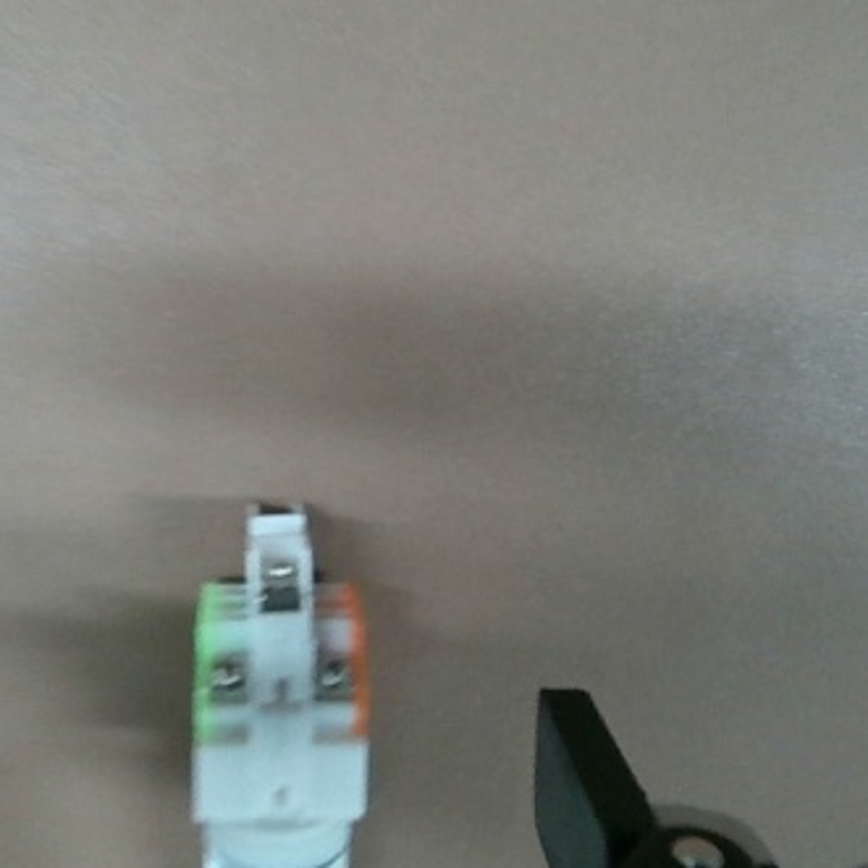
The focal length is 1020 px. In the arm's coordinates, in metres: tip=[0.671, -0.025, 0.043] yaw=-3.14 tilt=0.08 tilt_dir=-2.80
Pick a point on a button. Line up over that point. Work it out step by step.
Button: at (279, 738)
Going straight down, the gripper lands at: (255, 714)
Gap right in the image ≈ 0.004 m
Gap up in the image ≈ -0.004 m
Image right, in the arm's axes = (cos(yaw), sin(yaw)) = (cos(-3.14), sin(-3.14)) = (-1.000, -0.002)
Image up, in the arm's axes = (-sin(yaw), cos(yaw)) = (0.002, -1.000)
Move = gap right × image right + gap up × image up = 0.004 × (-1.000, -0.002) + (-0.004) × (0.002, -1.000) = (-0.004, 0.004) m
Target = tip + move = (0.671, -0.025) + (-0.004, 0.004) = (0.667, -0.021) m
Length of the move = √((-0.004)² + 0.004²) = 0.006 m
Lined up before moving (within 0.02 m)? 0.006 < 0.02, so yes
